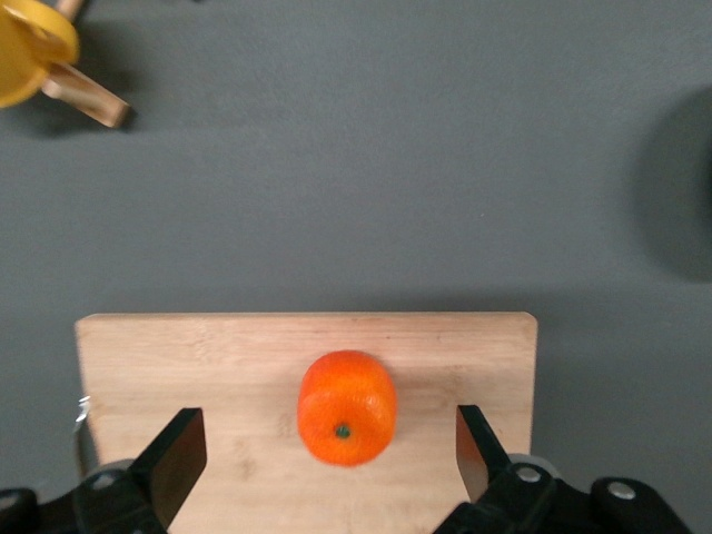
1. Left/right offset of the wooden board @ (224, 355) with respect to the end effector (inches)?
Left by 3.5 inches
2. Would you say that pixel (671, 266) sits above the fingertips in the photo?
Yes
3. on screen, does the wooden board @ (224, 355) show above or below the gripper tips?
Above
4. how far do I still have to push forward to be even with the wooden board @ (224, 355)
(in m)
0.148 meters
